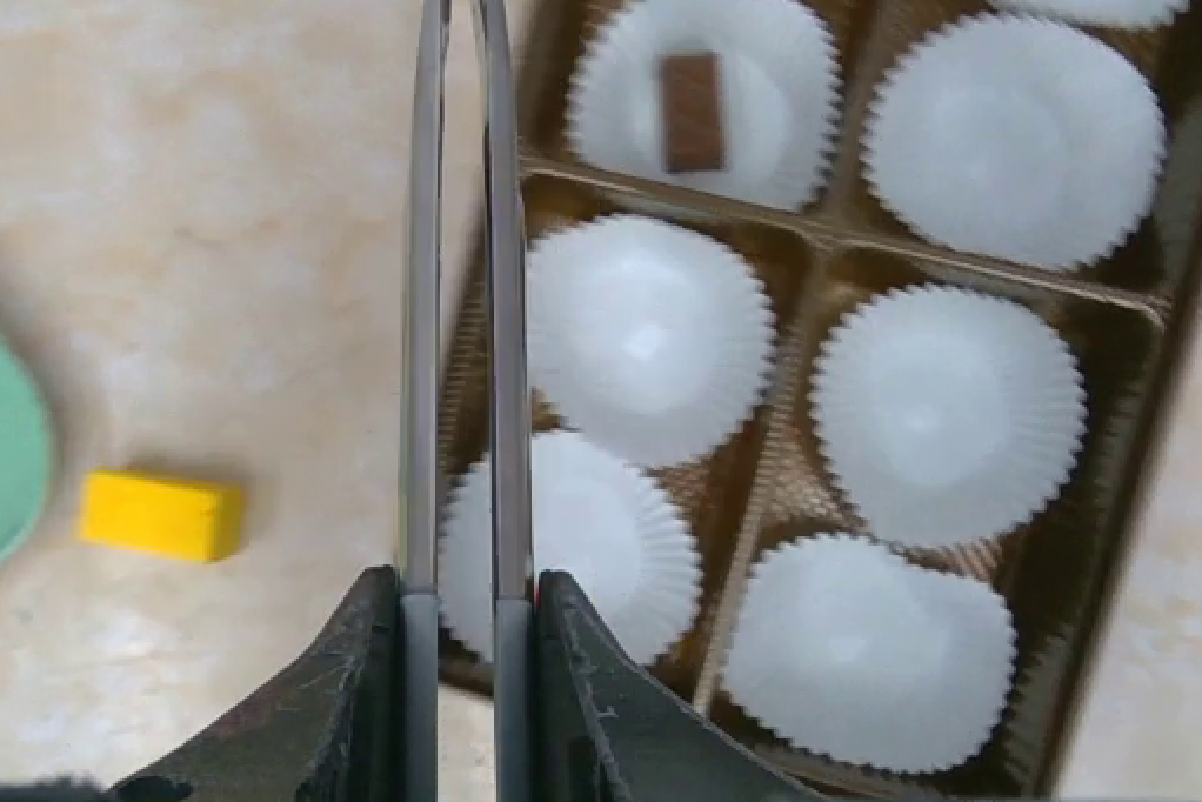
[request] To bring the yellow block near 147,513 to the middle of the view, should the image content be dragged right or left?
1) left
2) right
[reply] 2
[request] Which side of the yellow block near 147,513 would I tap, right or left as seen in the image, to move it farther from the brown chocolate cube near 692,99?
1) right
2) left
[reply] 1
